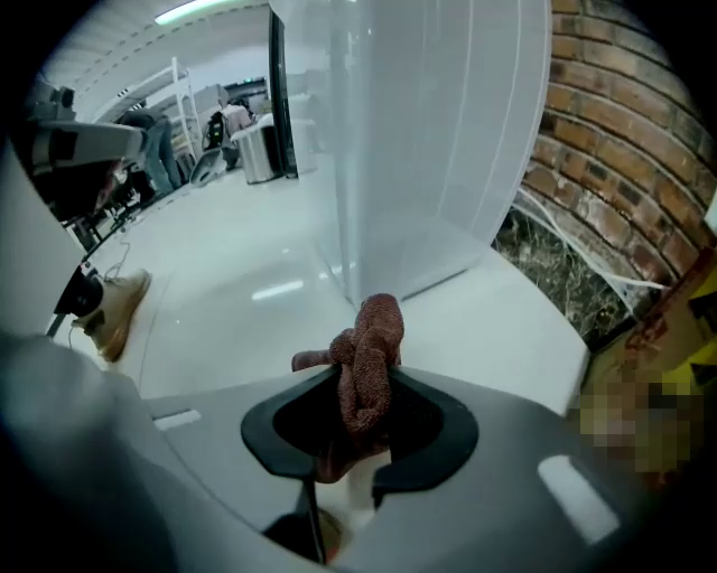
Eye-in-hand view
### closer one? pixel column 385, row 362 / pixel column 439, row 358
pixel column 385, row 362

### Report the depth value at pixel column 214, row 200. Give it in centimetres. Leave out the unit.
68.7

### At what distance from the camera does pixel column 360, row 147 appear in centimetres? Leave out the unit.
9.7

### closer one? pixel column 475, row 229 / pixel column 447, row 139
pixel column 447, row 139

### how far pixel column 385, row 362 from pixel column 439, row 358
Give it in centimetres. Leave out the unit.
14.0

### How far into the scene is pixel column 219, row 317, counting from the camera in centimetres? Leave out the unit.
22.7

